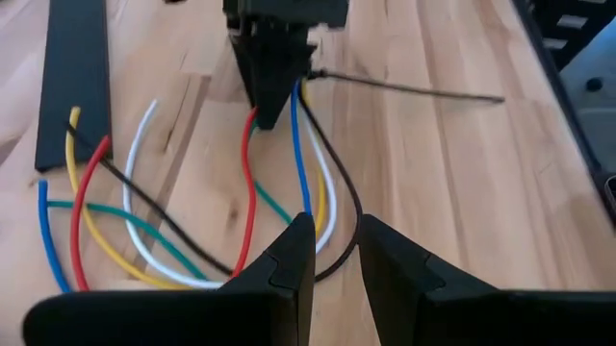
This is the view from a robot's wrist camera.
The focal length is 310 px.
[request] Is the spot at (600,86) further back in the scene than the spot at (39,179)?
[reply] yes
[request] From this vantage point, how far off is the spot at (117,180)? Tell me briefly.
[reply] 23.9 cm, roughly.
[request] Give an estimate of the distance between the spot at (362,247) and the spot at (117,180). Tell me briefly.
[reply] roughly 21.9 cm
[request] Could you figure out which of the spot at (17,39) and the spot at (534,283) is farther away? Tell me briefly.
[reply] Farther: the spot at (17,39)
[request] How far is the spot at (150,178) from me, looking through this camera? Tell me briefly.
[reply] Roughly 24.2 cm.
